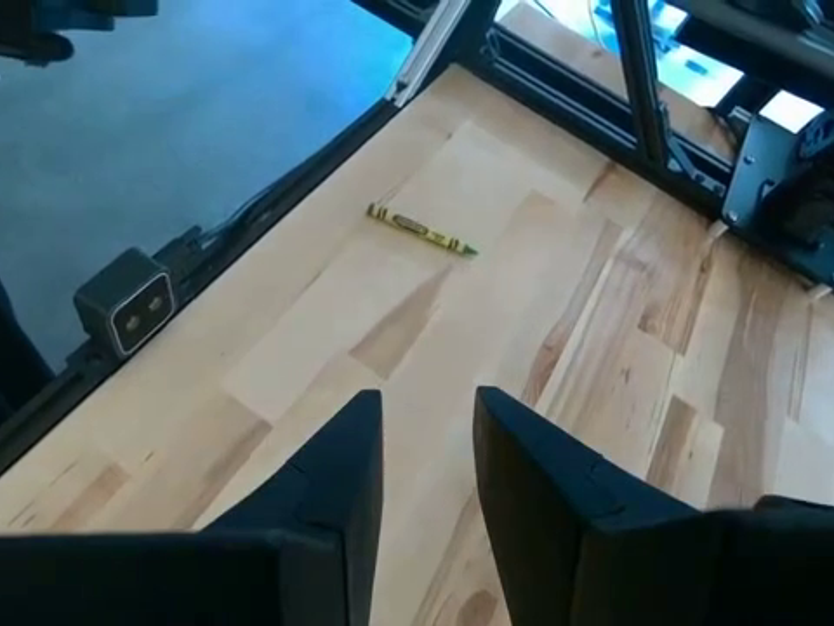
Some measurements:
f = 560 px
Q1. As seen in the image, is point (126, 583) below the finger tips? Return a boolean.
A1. True.

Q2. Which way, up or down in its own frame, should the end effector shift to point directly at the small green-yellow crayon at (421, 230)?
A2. You'd move down.

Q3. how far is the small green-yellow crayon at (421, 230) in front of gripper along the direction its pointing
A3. Still 347 mm.

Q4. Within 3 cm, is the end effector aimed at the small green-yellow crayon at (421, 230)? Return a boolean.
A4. False

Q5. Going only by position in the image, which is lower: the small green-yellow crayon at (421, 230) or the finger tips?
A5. In the image, the finger tips appear lower than the small green-yellow crayon at (421, 230).

